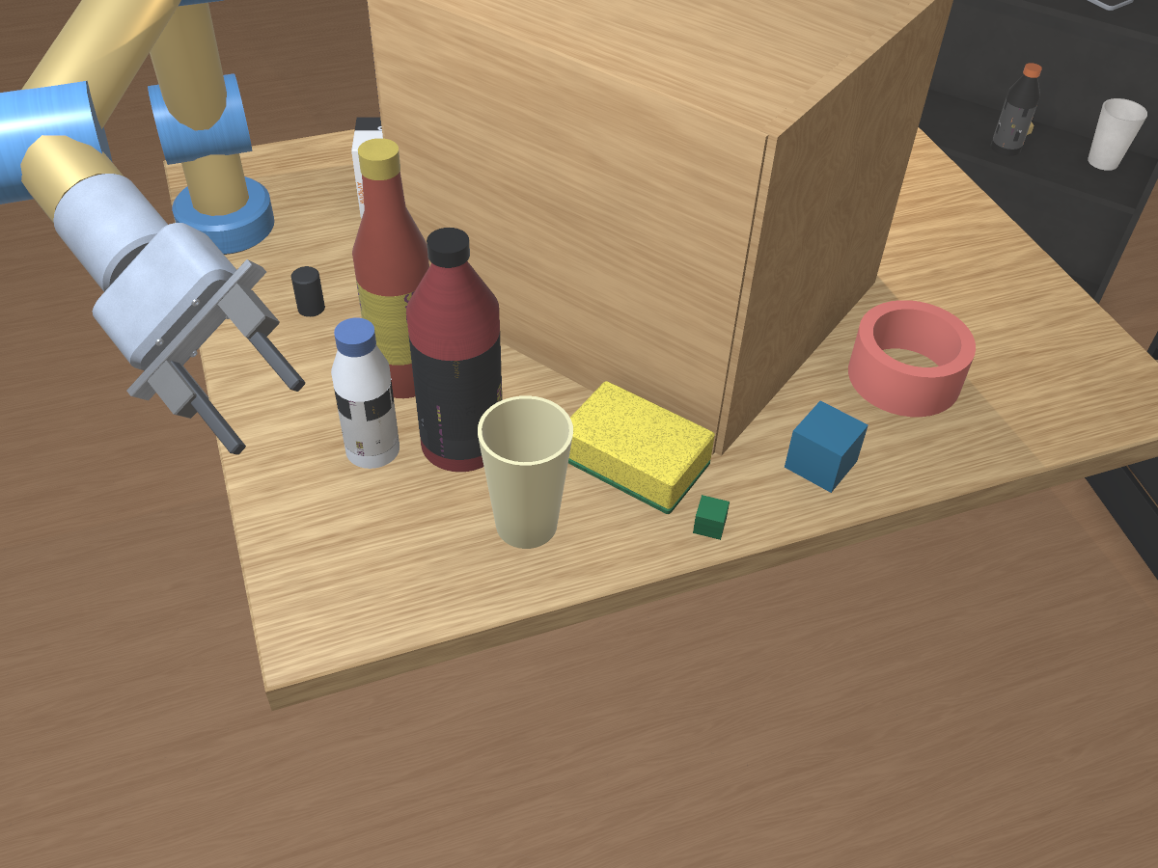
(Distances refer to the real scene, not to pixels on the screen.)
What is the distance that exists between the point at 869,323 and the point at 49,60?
2.216ft

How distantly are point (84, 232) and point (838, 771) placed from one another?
1.322m

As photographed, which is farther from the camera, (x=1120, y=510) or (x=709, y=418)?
(x=1120, y=510)

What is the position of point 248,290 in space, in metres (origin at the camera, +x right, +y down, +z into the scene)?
(-0.206, -0.089, 0.706)

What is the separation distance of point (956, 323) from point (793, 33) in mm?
317

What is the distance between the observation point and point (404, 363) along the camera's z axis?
37.69 inches

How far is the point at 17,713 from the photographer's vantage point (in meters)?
1.686

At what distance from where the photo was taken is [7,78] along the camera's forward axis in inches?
114.49

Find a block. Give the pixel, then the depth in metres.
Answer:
(710, 517), 0.876 metres

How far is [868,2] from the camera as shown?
861mm

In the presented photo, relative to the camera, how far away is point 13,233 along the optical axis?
2470 millimetres

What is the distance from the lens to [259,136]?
9.044 feet

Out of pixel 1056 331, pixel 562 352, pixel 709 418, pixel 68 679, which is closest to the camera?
pixel 709 418

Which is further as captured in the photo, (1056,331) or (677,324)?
(1056,331)

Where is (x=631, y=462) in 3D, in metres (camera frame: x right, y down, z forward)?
(0.041, 0.022, 0.892)

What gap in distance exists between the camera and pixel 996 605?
186.7 centimetres

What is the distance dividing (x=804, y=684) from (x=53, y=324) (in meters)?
1.613

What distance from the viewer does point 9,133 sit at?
2.419 feet

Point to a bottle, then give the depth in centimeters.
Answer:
(454,353), 83.5 centimeters
